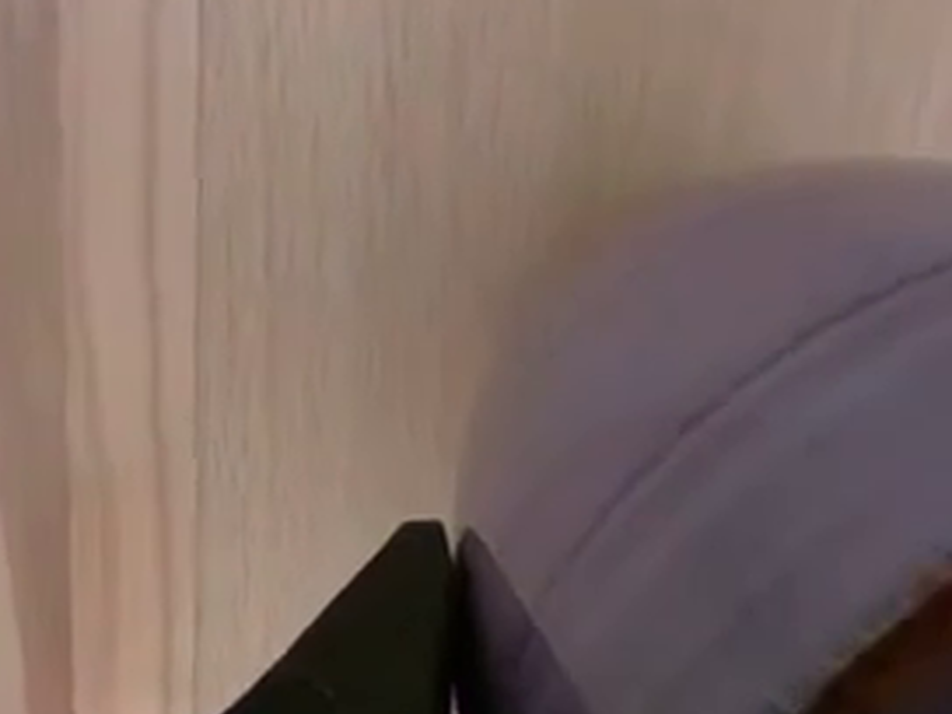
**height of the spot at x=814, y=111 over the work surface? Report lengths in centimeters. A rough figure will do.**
It's 0 cm up.

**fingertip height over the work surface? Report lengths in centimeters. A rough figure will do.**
I'd estimate 20 cm.

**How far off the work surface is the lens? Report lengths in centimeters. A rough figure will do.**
The camera is at 30 cm.

